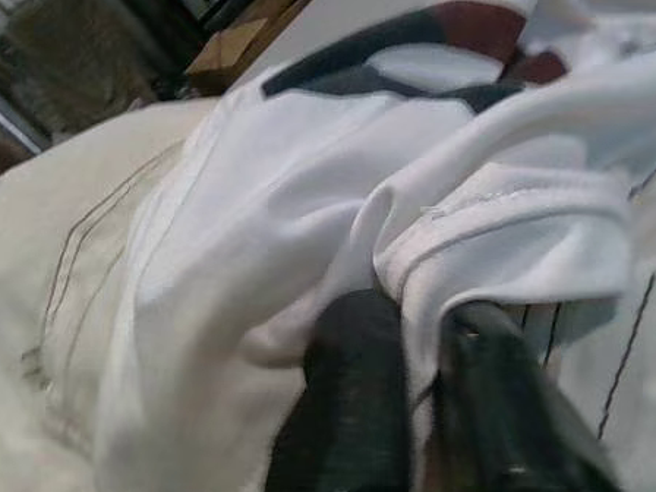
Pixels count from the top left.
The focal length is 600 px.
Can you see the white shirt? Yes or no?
Yes.

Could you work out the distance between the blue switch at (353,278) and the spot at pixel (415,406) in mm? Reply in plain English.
I can't answer that: there isn't a blue switch in the photo.

